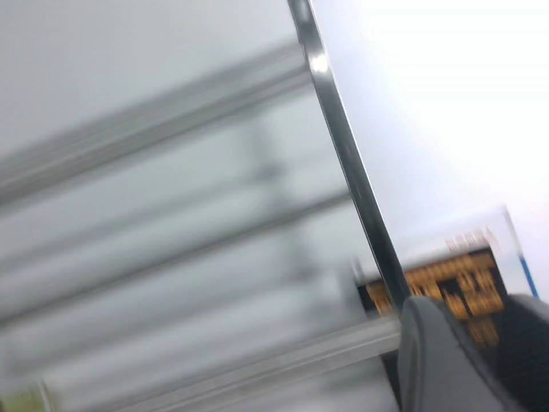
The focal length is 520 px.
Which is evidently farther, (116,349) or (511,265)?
(116,349)

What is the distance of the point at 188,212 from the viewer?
647mm

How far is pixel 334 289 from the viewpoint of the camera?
24.42 inches

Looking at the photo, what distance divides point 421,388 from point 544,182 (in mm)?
545

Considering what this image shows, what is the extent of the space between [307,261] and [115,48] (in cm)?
35.9

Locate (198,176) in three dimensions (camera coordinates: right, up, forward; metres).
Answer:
(-0.094, 0.037, 0.642)

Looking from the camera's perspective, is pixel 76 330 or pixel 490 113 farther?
pixel 76 330

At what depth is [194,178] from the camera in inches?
25.32

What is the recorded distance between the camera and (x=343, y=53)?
588mm

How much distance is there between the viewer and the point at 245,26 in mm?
630

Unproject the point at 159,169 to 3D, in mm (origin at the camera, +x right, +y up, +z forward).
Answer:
(-144, 46, 650)

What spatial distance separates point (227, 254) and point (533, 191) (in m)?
0.351

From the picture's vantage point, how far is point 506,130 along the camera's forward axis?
0.565 metres

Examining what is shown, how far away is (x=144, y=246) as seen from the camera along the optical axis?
65.9 centimetres

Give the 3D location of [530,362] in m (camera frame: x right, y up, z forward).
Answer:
(0.045, -0.027, 0.091)

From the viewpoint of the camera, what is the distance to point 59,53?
664 millimetres

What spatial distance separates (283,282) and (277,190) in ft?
0.367

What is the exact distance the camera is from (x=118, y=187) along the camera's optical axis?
66.1cm

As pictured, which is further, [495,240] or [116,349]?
[116,349]

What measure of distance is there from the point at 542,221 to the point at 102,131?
0.524 m

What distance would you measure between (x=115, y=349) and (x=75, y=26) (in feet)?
1.369
